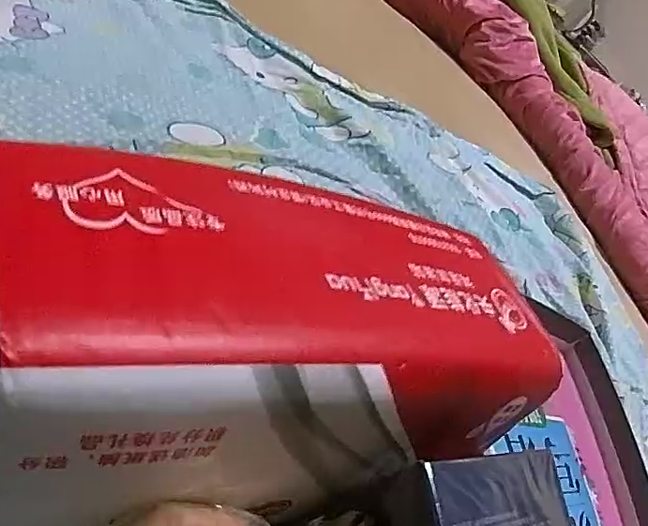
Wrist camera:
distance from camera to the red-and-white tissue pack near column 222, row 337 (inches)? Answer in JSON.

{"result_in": 3.9}

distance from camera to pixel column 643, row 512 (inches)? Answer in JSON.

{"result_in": 13.5}

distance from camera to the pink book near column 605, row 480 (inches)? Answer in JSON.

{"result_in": 14.2}

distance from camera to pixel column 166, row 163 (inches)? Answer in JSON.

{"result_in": 5.1}

